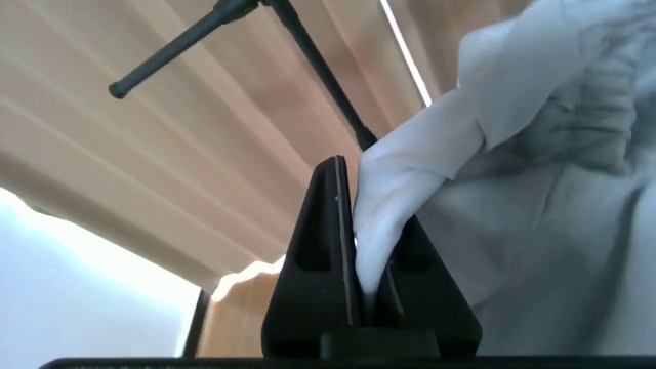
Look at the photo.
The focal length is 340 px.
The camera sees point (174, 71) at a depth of 0.793m.
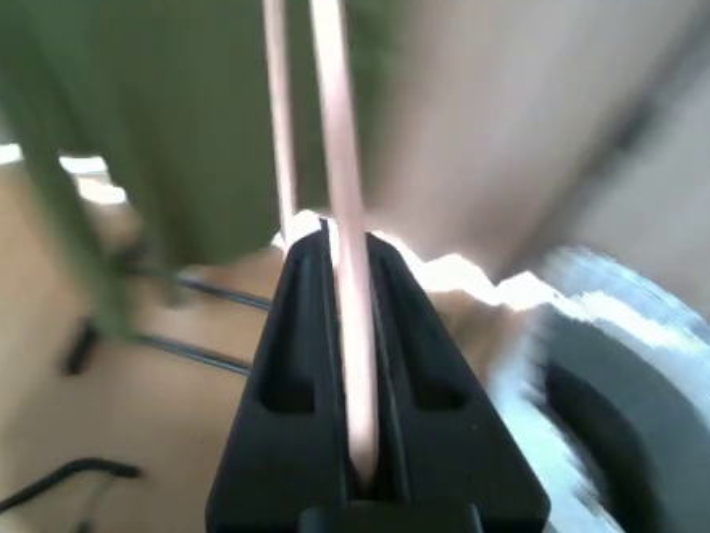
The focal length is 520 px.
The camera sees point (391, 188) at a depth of 1.243m.
